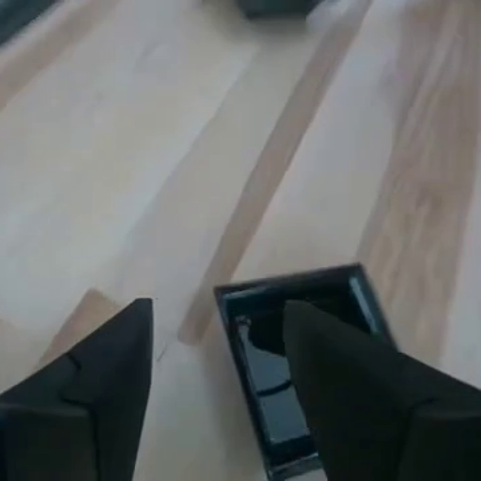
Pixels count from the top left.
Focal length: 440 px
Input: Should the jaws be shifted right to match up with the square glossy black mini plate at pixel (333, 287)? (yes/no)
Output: Yes.
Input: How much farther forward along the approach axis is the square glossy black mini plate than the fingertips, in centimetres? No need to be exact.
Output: Around 6 centimeters to go.
